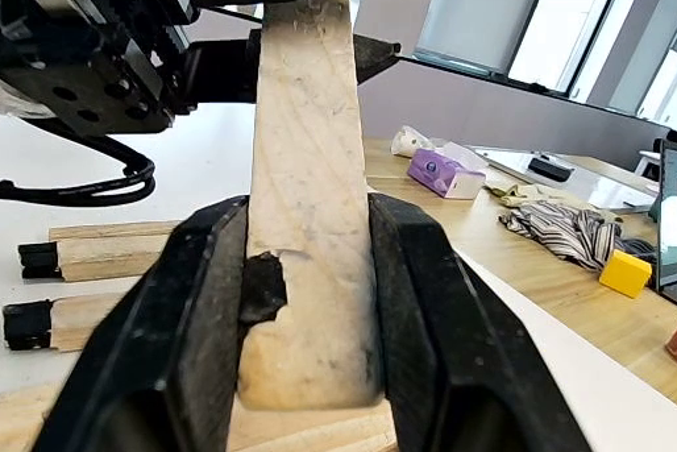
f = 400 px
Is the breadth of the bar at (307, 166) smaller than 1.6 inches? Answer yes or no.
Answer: Yes
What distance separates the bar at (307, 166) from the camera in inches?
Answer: The z-distance from the camera to the bar at (307, 166) is 4.0 inches.
